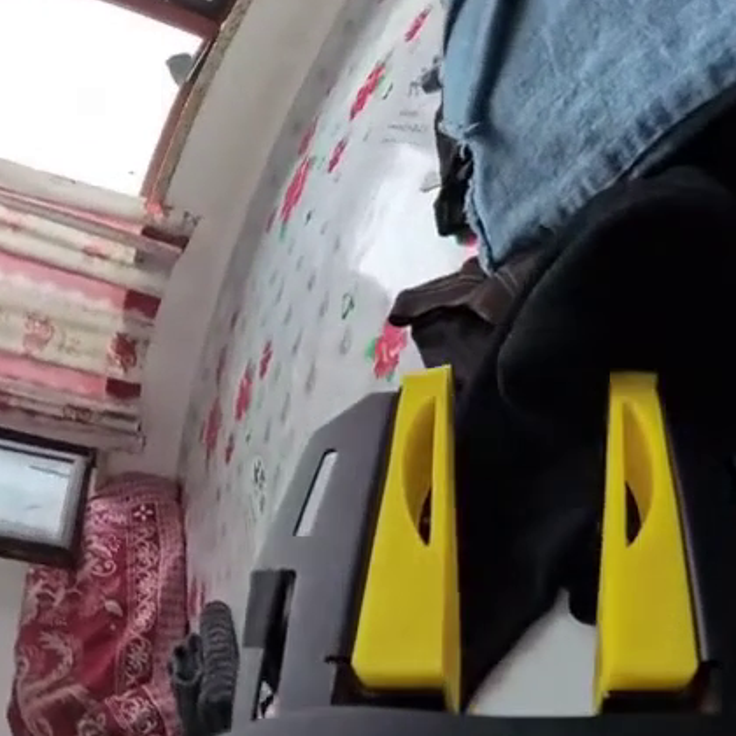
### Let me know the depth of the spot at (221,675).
Roughly 3.2 ft from the viewpoint.

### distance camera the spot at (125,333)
It's 6.8 ft away.

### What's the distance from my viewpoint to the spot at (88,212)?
Roughly 5.9 ft from the viewpoint.

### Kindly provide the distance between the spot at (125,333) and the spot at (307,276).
approx 4.1 ft

